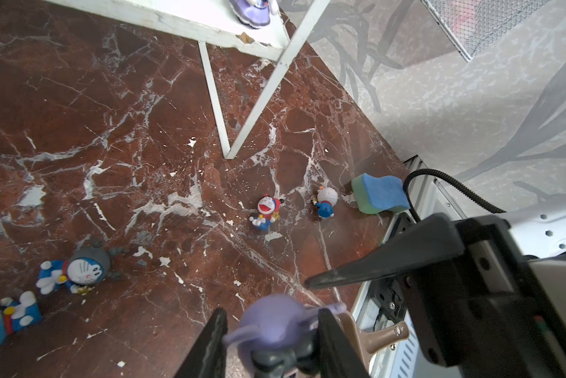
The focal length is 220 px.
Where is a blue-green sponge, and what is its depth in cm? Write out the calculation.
Location: (379, 194)
Edges: (379, 177), (381, 211)
Size in the image = √((381 - 379)² + (211 - 177)²) = 34 px
Real size ≈ 6.1 cm
Depth = focal length · real size / size in the image = 220 · 6.1 / 34 = 39.5 cm
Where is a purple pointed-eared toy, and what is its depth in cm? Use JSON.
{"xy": [272, 327], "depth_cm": 8.5}
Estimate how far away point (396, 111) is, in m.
0.561
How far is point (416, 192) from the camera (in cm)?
51.2
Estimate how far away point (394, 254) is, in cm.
11.3
